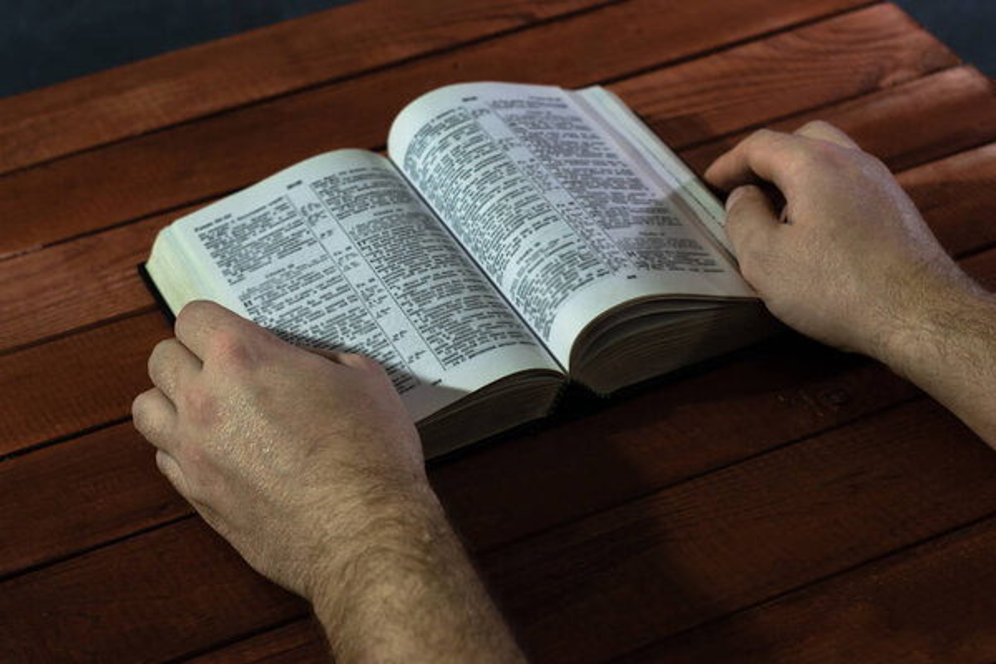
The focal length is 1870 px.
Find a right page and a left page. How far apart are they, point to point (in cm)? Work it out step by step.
Right page: pixel (555, 206), depth ≈ 79.3 cm
Left page: pixel (354, 276), depth ≈ 77.9 cm
Difference in the image plane ≈ 8.9 cm
Depth difference = 79.3 − 77.9 = 1.4 cm
Straight-line distance = √(difference in the image plane² + depth difference²) = √(8.9² + 1.4²) = 9.0 cm
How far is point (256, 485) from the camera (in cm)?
70.3
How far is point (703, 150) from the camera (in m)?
0.886
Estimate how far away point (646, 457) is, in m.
0.753
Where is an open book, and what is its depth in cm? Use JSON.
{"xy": [480, 258], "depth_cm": 79.2}
